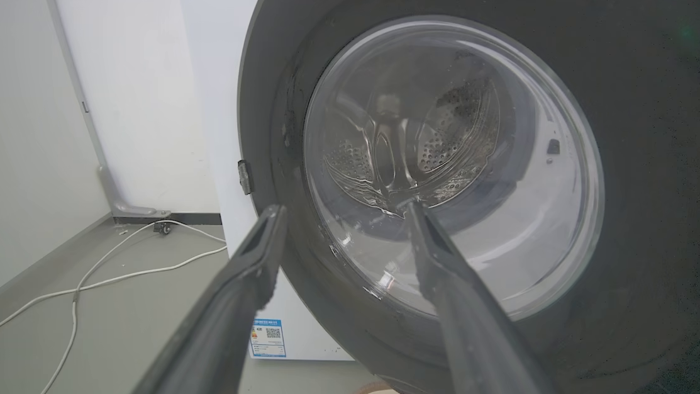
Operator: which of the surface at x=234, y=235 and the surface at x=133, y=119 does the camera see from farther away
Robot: The surface at x=133, y=119
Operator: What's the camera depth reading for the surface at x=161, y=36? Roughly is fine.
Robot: 89 centimetres
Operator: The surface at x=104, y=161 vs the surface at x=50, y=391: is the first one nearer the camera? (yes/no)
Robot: No
